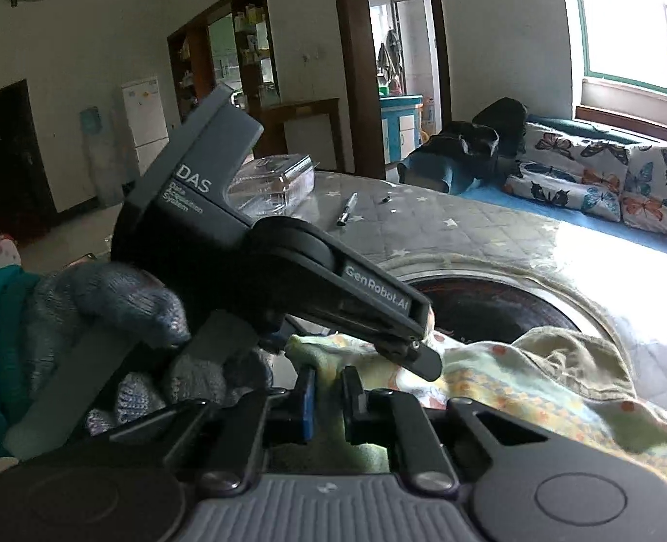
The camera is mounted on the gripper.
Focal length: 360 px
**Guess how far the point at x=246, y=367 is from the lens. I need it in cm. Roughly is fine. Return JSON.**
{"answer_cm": 16}

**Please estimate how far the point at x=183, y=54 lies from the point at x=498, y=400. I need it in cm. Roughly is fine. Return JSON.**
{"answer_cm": 506}

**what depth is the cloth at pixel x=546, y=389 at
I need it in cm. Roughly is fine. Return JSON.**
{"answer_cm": 20}

